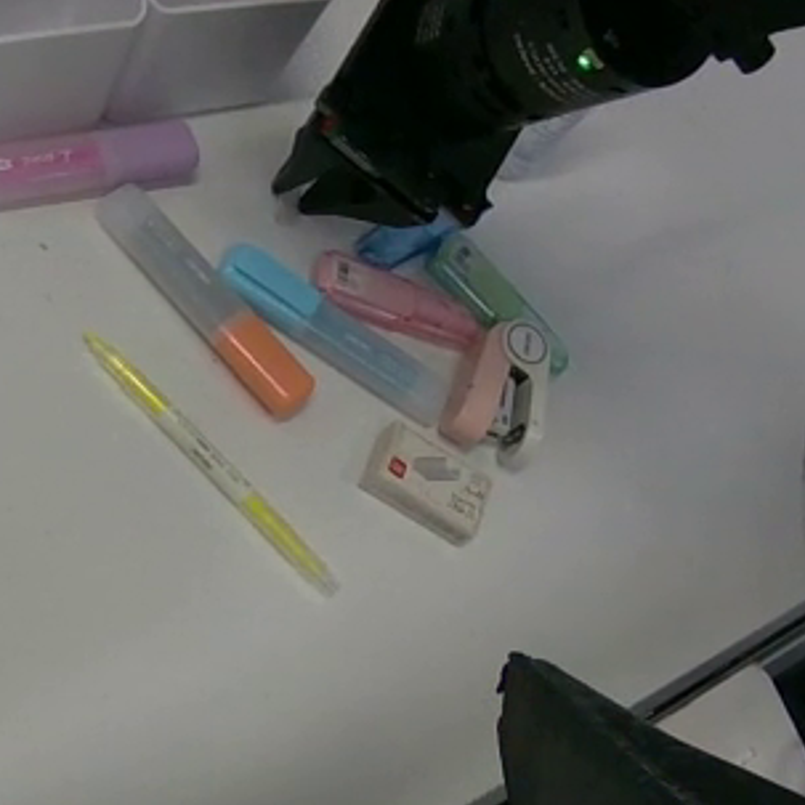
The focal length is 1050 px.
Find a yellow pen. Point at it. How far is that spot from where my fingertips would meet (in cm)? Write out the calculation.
Where the fingertips would meet: pixel (210, 670), depth: about 14.9 cm
Yellow pen: pixel (126, 373), depth: about 42.0 cm
Forward = object depth - fingertip depth = 42.0 - 14.9 = 27.1 cm
Right of the fingertips: about -4.5 cm
Down from the fingertips: about -8.9 cm
Straight-line distance = sqrt(forward^2 + right^2 + down^2) = sqrt(27.1^2 + (-4.5)^2 + (-8.9)^2) = 28.9 cm
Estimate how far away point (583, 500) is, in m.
0.501
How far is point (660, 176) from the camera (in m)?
0.590
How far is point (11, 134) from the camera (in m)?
0.419
